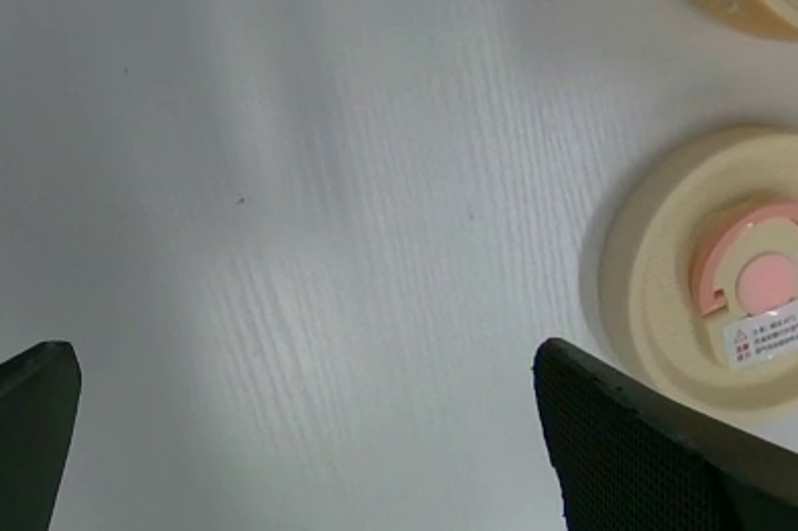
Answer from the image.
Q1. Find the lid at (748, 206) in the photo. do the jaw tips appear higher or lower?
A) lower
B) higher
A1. A

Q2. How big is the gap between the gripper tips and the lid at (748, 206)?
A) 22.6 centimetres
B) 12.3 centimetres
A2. A

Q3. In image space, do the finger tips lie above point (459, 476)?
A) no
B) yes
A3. B

